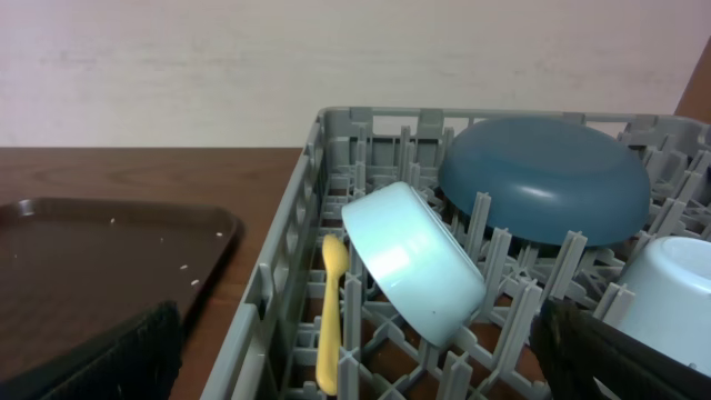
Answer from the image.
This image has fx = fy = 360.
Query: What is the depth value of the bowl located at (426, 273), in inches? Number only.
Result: 8.1
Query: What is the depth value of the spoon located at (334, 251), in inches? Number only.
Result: 12.9
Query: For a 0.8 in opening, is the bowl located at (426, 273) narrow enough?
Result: No
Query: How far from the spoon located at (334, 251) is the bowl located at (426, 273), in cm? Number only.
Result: 13.3
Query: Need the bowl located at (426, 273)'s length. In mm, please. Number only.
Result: 101
